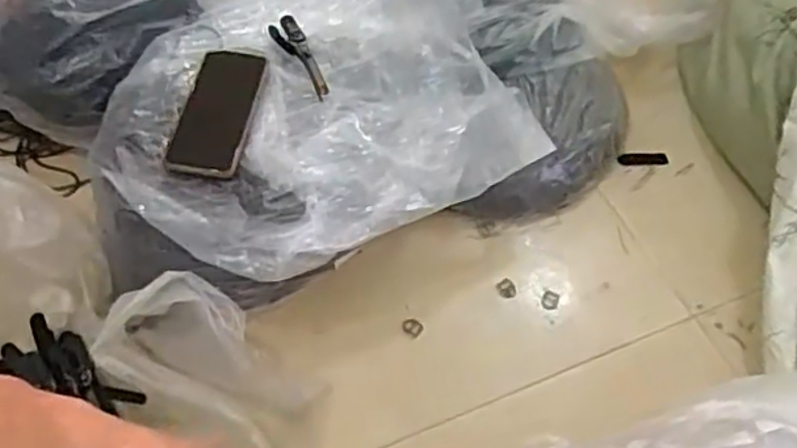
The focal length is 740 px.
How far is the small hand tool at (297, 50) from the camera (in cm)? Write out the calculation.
Edge pixels: (271, 24), (326, 97)
Real size parallel to the image plane ≈ 10.5 cm
Size in pixels = sqrt((326 - 271)^2 + (97 - 24)^2) = 91 px
Distance = focal length * real size / size in pixels = 740 * 10.5 / 91 = 85.4 cm
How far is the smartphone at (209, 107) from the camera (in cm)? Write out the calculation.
Edge pixels: (235, 51), (196, 177)
Real size parallel to the image plane ≈ 14.2 cm
Size in pixels = sqrt((235 - 196)^2 + (177 - 51)^2) = 132 px
Distance = focal length * real size / size in pixels = 740 * 14.2 / 132 = 79.6 cm
